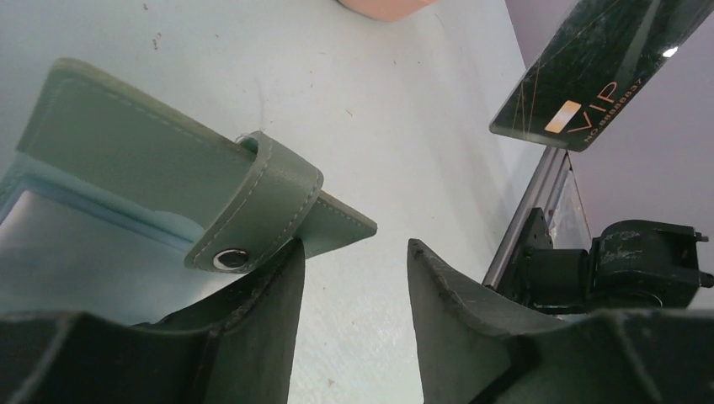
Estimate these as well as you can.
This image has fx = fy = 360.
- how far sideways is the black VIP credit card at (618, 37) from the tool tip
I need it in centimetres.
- That's 7.4 cm to the right.
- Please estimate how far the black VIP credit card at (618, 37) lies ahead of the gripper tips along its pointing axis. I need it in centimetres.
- Roughly 1.8 cm.
